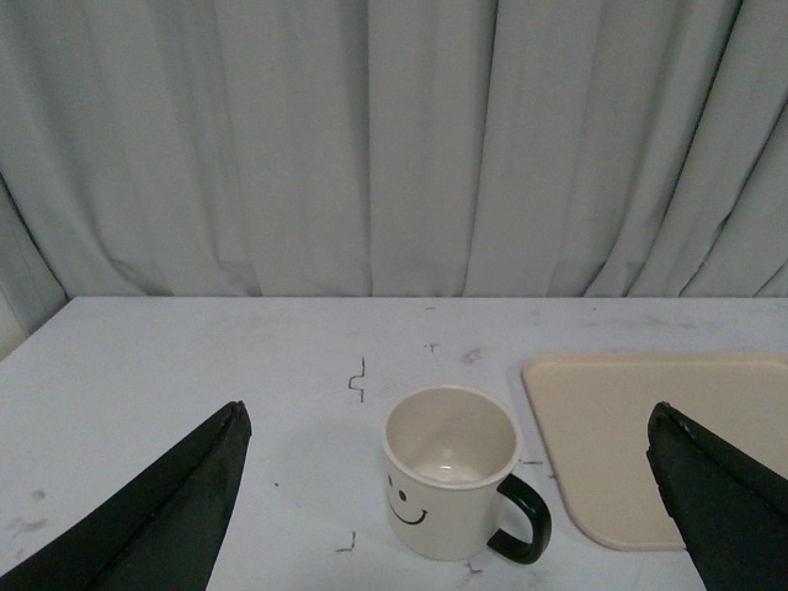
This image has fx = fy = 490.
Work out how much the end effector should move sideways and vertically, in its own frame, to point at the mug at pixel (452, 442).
1.5 inches right, 9.0 inches down.
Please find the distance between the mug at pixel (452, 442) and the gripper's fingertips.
About 12.3 inches.
